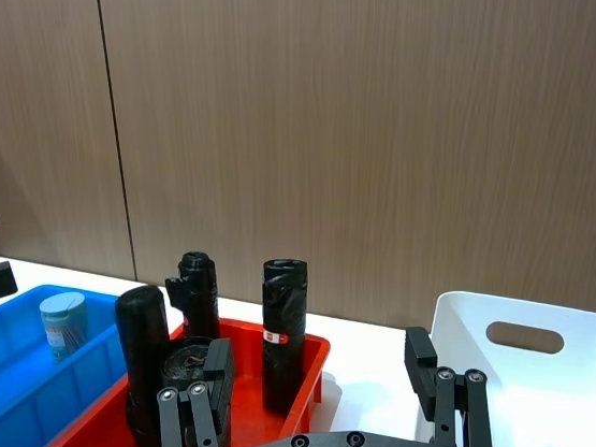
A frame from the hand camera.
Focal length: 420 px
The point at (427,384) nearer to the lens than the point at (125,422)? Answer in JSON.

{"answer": true}

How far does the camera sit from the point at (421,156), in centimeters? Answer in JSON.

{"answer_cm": 53.1}

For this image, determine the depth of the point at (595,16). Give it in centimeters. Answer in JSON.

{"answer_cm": 42.4}

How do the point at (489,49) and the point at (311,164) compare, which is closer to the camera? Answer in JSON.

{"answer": "point at (489,49)"}

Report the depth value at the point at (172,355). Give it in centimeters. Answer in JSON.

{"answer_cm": 30.0}

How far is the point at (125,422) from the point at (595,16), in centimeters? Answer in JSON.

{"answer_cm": 62.3}

